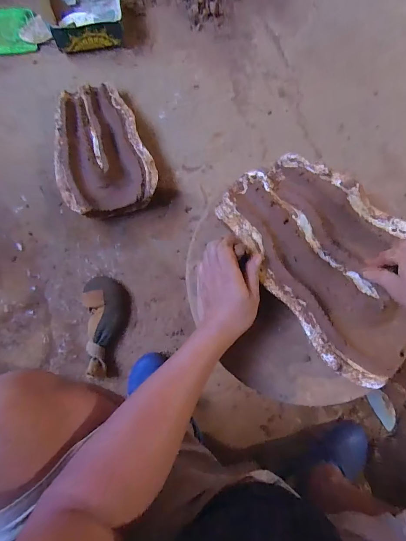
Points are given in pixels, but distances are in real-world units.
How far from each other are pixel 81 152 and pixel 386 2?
104.5 cm

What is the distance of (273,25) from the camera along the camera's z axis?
0.86 meters

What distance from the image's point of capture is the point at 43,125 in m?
0.77

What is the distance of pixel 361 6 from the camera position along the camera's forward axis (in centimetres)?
88.3

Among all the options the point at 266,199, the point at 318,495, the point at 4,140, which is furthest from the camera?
the point at 4,140

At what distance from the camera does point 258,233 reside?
0.43 m

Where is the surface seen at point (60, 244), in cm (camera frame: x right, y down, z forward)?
(-35.6, -6.4, 72.1)

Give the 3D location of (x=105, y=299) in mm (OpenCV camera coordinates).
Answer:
(-231, 68, 686)

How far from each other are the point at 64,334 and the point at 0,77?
697mm

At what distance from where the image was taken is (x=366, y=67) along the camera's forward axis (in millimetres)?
862

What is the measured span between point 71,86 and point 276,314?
762 millimetres

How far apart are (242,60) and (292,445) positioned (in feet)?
3.39

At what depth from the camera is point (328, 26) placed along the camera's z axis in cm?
86.8

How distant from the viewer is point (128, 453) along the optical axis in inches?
11.15

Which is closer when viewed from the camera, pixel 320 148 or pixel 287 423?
pixel 287 423

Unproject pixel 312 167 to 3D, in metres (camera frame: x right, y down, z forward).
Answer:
(0.167, -0.158, 0.443)

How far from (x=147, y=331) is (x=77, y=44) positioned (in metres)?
0.76

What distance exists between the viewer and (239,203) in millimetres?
429

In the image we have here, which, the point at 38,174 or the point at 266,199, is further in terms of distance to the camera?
the point at 38,174

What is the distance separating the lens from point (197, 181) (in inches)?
30.52

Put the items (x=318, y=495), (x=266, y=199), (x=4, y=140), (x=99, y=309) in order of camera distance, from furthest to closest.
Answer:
(x=4, y=140) > (x=99, y=309) > (x=318, y=495) > (x=266, y=199)

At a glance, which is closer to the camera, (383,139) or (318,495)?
(318,495)

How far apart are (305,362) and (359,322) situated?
103 millimetres
